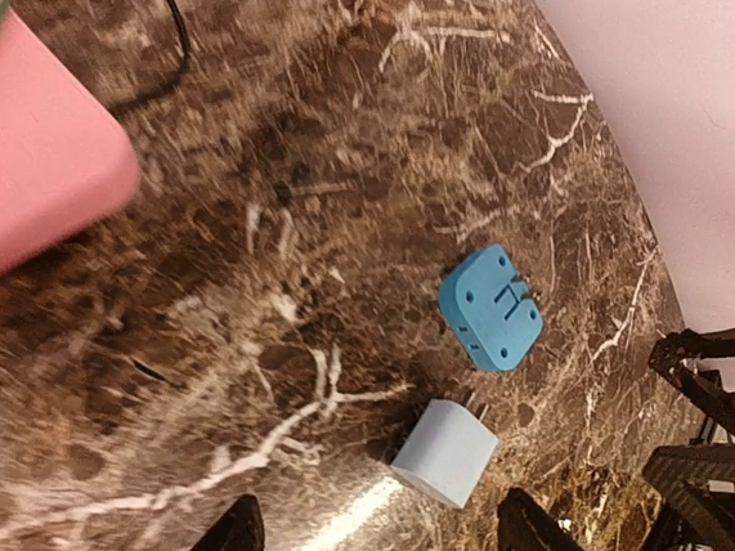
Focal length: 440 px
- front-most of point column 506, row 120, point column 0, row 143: point column 0, row 143
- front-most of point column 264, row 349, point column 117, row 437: point column 117, row 437
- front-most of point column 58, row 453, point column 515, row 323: point column 58, row 453
